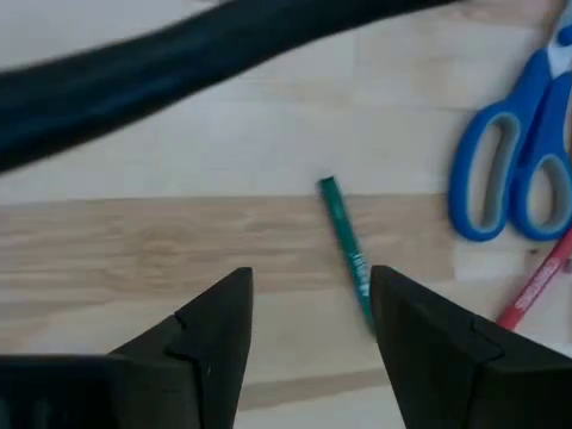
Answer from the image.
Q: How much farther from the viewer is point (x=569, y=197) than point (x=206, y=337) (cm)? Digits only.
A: 14.6
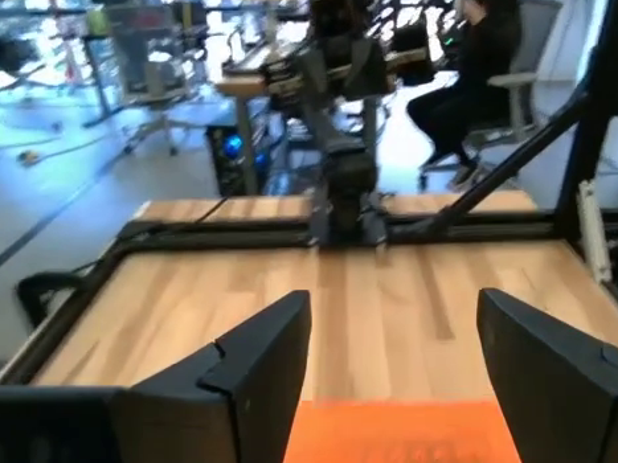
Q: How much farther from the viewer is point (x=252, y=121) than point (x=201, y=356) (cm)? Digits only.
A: 210.7
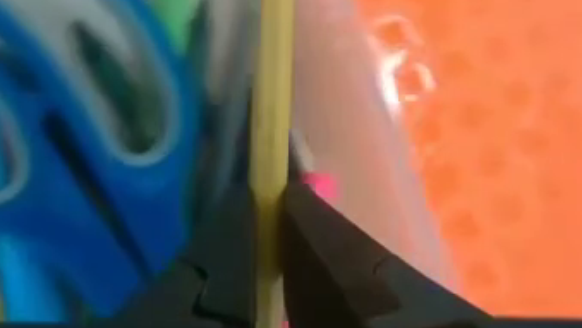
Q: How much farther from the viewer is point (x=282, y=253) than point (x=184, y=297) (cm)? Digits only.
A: 2.7
